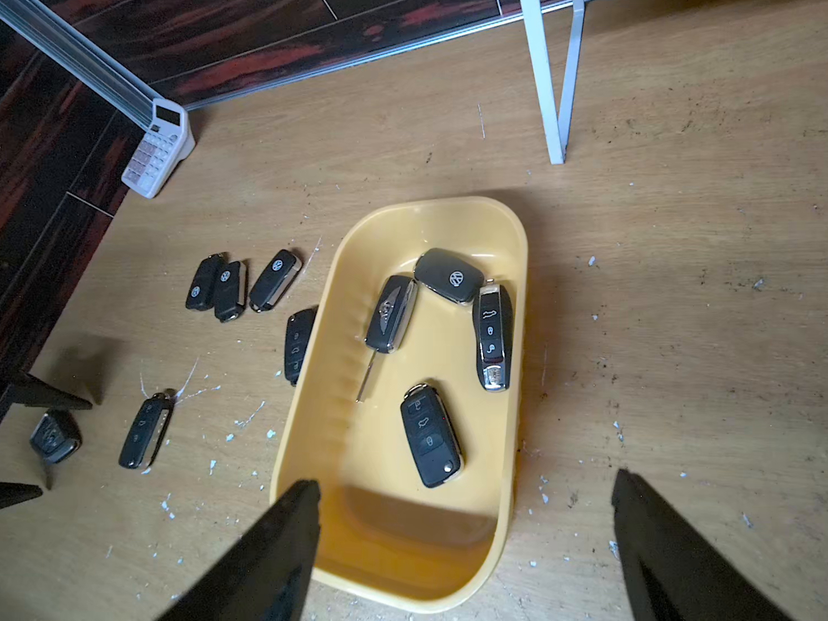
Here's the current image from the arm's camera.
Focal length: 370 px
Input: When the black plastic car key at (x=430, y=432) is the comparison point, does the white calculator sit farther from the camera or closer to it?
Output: farther
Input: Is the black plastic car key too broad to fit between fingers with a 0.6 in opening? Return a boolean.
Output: true
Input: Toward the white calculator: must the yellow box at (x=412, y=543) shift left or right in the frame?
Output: left
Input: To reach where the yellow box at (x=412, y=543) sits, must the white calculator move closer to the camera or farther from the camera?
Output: closer
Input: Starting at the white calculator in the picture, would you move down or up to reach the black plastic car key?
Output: down
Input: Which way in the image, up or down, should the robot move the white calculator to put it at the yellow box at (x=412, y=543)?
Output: down
